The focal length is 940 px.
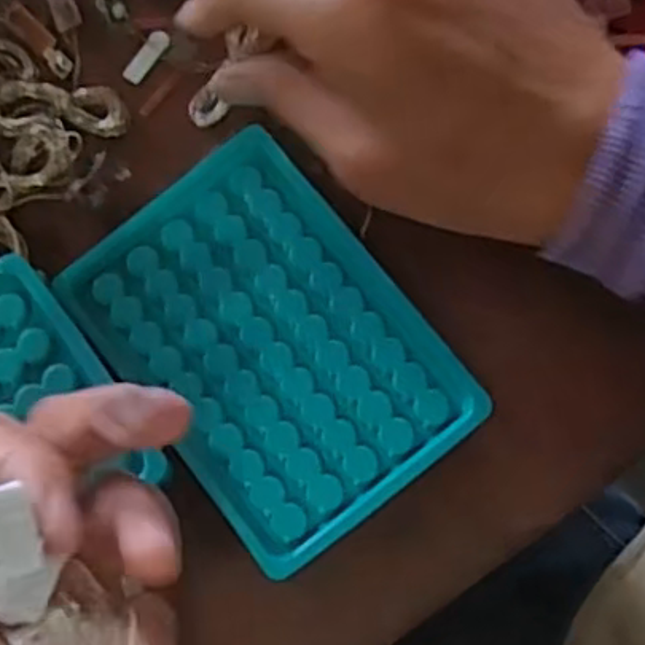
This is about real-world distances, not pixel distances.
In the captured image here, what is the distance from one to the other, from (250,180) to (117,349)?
3.06 inches

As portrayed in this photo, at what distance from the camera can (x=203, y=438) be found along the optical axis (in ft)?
1.07

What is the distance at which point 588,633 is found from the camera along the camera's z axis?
386mm

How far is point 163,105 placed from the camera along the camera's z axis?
1.197 feet

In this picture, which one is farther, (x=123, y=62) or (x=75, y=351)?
(x=123, y=62)

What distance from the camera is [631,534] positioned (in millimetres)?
494

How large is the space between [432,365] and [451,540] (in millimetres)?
60

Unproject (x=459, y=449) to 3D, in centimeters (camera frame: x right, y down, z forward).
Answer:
(4.7, 4.4, 32.6)

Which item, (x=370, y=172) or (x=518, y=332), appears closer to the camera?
(x=370, y=172)

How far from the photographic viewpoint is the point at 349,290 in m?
0.34

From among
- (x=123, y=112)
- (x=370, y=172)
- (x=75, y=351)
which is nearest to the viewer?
(x=370, y=172)

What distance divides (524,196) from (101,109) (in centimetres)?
17.6

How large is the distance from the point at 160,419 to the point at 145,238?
133mm

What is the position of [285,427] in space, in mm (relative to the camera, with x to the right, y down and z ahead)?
(-13, 37, 327)

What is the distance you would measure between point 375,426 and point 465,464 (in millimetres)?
33

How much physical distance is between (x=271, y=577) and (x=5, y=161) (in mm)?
180

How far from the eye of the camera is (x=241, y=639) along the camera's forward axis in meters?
0.31

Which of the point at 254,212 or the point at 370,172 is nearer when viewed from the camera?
the point at 370,172

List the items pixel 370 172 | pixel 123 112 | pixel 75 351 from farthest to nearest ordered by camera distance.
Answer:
pixel 123 112, pixel 75 351, pixel 370 172

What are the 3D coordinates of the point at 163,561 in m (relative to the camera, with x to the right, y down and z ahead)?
(-0.037, 0.055, 0.215)

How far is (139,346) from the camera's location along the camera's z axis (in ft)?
1.09

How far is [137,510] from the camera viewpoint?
22.4 cm

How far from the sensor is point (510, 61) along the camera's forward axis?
24.4 cm
